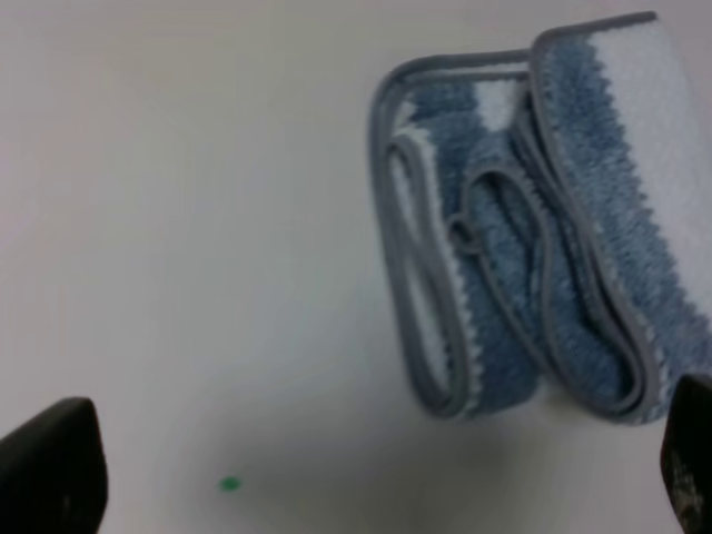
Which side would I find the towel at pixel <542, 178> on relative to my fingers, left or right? Right.
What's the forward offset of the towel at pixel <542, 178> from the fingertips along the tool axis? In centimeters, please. Approx. 19.4 cm.
